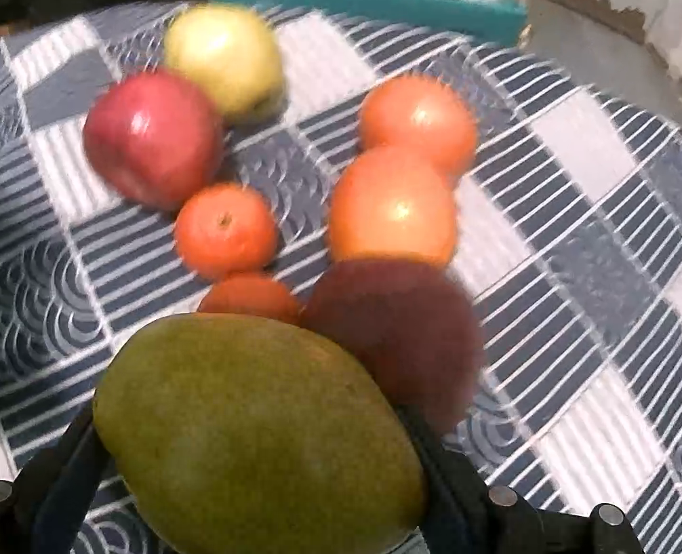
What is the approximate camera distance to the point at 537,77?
0.266m

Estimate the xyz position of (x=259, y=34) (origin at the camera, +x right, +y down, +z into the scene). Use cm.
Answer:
(-3.8, -13.5, 20.1)

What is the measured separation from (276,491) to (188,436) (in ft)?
0.068

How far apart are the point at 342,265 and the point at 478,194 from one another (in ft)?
0.425

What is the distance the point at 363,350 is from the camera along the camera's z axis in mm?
131

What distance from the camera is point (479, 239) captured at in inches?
8.92

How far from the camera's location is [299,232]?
8.51 inches

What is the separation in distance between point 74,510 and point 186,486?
0.028 metres

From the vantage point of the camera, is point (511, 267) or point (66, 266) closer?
point (66, 266)

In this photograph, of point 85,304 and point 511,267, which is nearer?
point 85,304

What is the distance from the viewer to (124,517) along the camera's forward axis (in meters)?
0.132

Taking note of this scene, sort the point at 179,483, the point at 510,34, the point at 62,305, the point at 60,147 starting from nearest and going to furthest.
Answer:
1. the point at 179,483
2. the point at 62,305
3. the point at 60,147
4. the point at 510,34

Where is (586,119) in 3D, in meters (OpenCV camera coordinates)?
(0.191, -0.117, 0.261)

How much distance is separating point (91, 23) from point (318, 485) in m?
0.371

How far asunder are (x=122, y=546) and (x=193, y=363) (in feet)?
0.358

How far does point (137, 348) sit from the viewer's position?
0.091 m

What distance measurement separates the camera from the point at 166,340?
0.090 metres

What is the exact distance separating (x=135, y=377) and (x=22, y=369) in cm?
12.8

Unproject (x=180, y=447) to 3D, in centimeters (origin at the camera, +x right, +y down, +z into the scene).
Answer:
(-3.1, 3.4, 7.4)

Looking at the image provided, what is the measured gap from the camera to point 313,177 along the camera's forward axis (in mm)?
231

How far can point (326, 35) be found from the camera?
0.258 m

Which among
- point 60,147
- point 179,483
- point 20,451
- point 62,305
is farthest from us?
point 60,147

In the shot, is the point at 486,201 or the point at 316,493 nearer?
the point at 316,493
